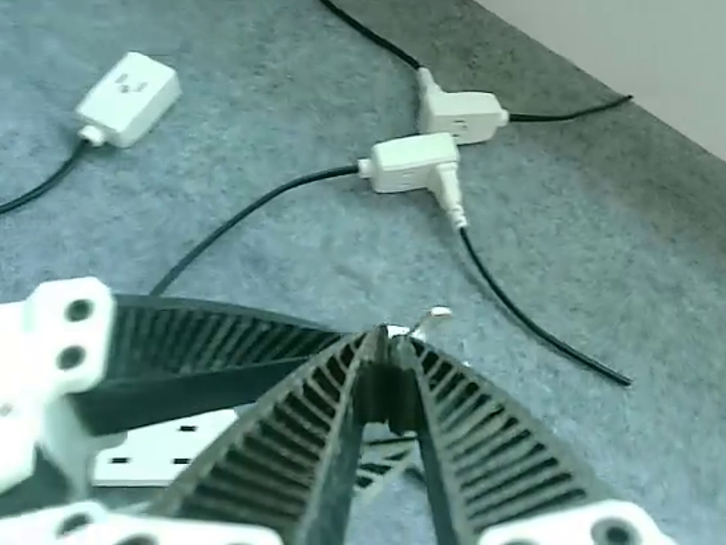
Question: Camera distance of the white plug @ (122, 107)? (in cm) Just the number.
Answer: 31.1

Question: how long the white plug @ (122, 107) is? (in cm) Just the number.
Answer: 5.5

